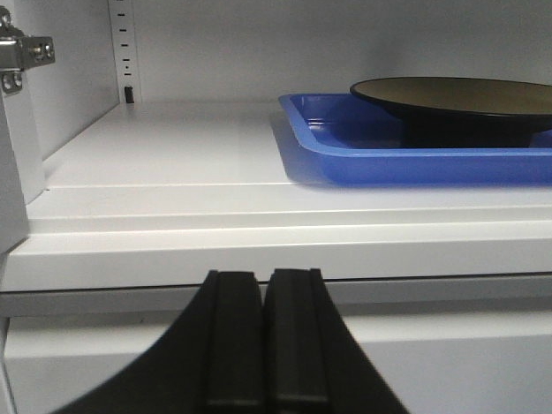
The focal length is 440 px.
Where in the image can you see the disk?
(461, 94)

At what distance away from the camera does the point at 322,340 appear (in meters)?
0.085

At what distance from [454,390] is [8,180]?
294mm

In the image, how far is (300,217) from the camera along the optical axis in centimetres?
27.3

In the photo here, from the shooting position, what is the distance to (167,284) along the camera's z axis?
251 mm

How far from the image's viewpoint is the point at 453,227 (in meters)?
0.267

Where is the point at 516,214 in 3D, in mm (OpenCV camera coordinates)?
(150, 4, 279)

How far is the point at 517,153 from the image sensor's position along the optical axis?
31.1cm

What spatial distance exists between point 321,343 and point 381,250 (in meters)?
0.178

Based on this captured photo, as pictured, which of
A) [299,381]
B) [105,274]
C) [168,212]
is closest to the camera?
[299,381]

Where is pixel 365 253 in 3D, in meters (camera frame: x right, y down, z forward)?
(0.051, 0.027, 0.254)

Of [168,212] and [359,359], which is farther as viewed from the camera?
[168,212]

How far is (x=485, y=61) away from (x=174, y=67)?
469mm

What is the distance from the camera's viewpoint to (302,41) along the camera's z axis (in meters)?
0.631

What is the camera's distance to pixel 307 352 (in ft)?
0.265

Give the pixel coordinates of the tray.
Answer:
(364, 159)

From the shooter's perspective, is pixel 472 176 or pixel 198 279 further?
pixel 472 176

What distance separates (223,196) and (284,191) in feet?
0.144

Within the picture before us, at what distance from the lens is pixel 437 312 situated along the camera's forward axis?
10.92 inches
